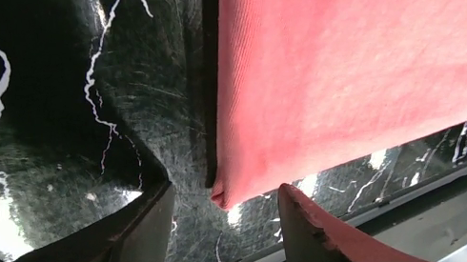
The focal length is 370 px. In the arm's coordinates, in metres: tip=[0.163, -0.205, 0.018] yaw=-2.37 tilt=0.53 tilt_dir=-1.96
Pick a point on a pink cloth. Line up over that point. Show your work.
Pink cloth: pixel (375, 30)
Going straight down, the gripper lands at: (211, 177)
Error right in the image ~ 0.062 m
Error up in the image ~ 0.057 m
Image right, in the arm's axes = (cos(yaw), sin(yaw)) = (cos(-2.37), sin(-2.37)) = (-0.717, -0.697)
Image up, in the arm's axes = (-sin(yaw), cos(yaw)) = (0.697, -0.717)
Move = error right * image right + error up * image up = 0.062 * (-0.717, -0.697) + 0.057 * (0.697, -0.717) = (-0.005, -0.084) m
Target = tip + move = (0.163, -0.205) + (-0.005, -0.084) = (0.158, -0.289) m
Distance to move = sqrt((-0.005)**2 + (-0.084)**2) = 0.084 m
Already lined up (within 0.02 m)? 0.084 >= 0.02, so no
